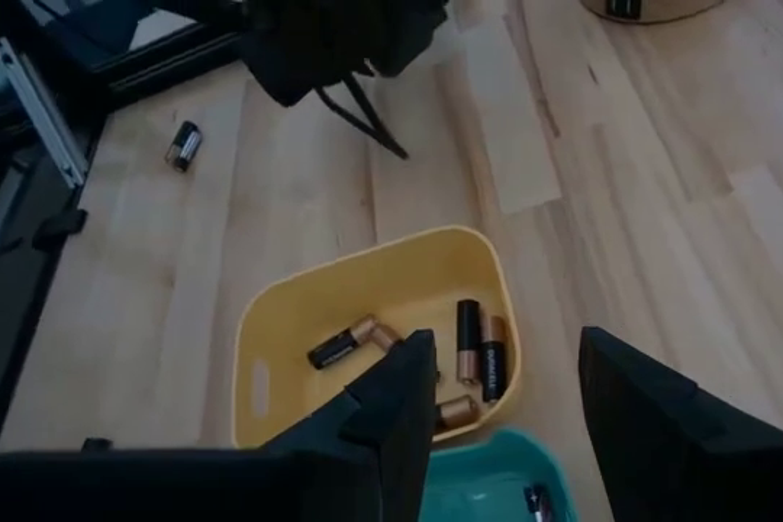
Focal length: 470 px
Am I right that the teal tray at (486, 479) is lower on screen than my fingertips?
yes
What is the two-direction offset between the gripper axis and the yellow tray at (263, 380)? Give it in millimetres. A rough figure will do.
122 millimetres left, then 102 millimetres down
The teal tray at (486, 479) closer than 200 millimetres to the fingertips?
yes
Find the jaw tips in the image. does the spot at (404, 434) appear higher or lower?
lower
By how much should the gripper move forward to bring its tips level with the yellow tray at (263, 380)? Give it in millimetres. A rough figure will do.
about 135 millimetres
